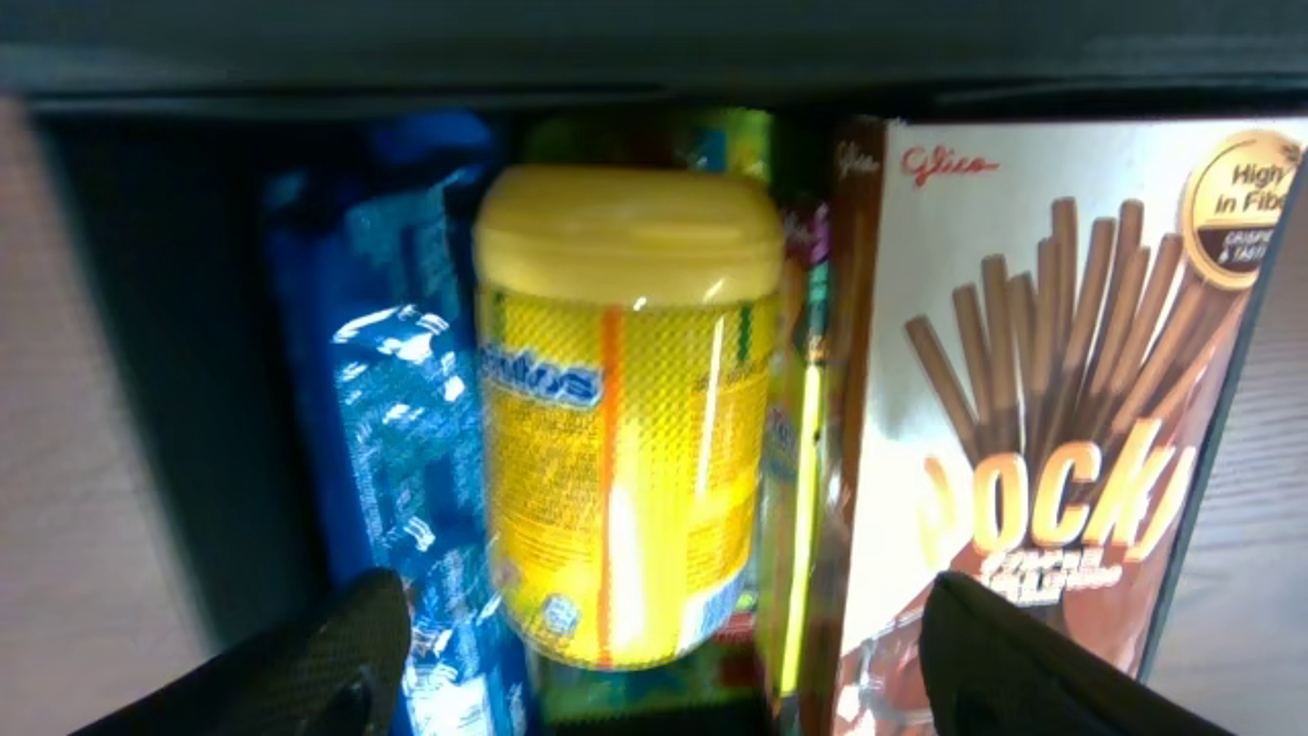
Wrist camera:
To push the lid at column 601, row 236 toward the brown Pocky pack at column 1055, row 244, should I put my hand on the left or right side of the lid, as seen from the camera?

left

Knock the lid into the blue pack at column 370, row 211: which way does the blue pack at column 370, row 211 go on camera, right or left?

left

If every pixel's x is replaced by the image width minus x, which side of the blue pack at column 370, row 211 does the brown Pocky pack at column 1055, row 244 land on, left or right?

left

